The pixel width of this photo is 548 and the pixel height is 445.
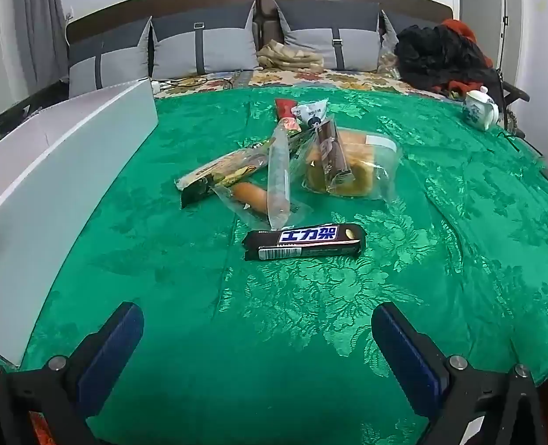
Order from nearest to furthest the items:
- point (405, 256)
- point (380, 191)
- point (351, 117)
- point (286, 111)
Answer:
point (405, 256) < point (380, 191) < point (286, 111) < point (351, 117)

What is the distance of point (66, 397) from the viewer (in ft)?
0.14

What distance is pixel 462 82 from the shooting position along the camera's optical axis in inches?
36.79

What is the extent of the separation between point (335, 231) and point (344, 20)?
140.6 cm

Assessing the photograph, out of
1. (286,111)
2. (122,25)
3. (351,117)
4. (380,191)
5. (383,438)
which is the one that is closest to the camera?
(383,438)

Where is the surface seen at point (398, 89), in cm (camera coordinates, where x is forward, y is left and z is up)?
(97.0, -53.9, 56.6)

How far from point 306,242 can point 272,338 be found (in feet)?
0.26

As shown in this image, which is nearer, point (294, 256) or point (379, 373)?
point (379, 373)

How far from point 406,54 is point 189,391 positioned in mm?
1459

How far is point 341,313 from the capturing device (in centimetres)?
18.4

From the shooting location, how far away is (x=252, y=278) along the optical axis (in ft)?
0.68

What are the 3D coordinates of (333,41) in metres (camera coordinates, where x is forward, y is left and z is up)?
(1.129, -0.317, 0.915)

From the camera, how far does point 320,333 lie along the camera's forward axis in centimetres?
17.4

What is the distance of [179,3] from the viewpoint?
1079 millimetres

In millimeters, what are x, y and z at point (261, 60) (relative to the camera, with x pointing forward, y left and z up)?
(1179, 50, 809)

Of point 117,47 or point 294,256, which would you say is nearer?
point 294,256

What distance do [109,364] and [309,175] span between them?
0.824 ft

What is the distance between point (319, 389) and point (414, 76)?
54.61 inches

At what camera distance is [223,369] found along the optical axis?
0.507ft

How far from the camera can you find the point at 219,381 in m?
0.15

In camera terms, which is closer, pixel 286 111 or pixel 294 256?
pixel 294 256

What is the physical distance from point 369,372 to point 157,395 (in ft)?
0.46

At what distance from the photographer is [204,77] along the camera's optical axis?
1098 mm
